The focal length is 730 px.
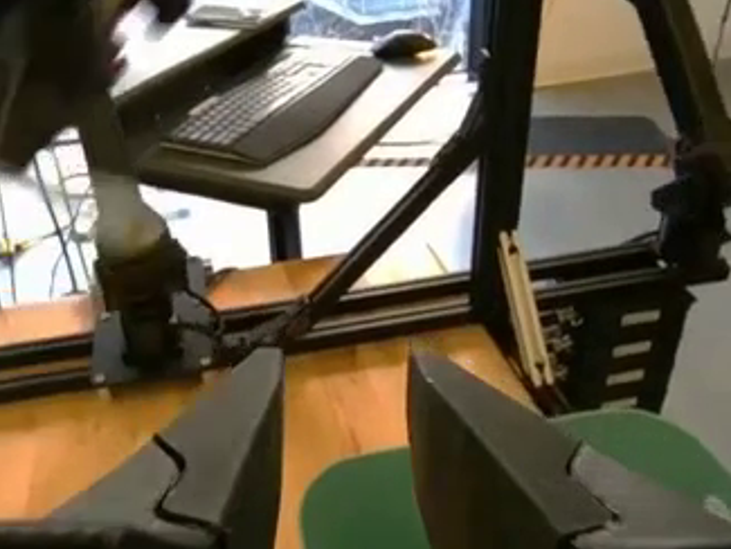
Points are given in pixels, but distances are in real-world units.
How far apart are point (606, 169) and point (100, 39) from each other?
2.846m

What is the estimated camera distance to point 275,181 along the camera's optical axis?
3.174 ft

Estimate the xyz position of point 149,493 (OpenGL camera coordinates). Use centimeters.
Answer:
(-1.9, -1.9, -6.2)

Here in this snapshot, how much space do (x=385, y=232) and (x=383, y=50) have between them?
74.2cm

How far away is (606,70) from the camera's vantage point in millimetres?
3730

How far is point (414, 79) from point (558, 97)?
2593 millimetres

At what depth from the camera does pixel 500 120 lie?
67.9 centimetres

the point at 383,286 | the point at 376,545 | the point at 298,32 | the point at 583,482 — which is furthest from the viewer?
the point at 298,32

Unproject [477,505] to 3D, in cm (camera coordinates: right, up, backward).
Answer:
(1.1, -2.4, -7.9)

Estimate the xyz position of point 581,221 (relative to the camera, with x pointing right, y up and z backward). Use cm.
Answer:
(74.9, 18.9, -267.4)

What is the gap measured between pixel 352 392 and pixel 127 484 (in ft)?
2.216

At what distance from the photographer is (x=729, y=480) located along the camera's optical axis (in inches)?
19.62

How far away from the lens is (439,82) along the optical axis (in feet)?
4.399

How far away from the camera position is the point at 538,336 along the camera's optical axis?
73.8 centimetres

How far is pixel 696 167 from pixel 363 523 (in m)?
0.529

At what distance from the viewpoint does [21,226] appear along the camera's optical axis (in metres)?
2.603

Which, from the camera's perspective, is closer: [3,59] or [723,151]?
[3,59]

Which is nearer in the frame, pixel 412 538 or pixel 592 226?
pixel 412 538

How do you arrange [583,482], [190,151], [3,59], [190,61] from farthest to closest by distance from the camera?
[190,61] > [190,151] > [3,59] > [583,482]

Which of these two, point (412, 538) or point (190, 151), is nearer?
point (412, 538)

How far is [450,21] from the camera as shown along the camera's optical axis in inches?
144.22

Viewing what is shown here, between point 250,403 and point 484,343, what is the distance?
720mm

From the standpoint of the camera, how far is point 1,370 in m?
0.743
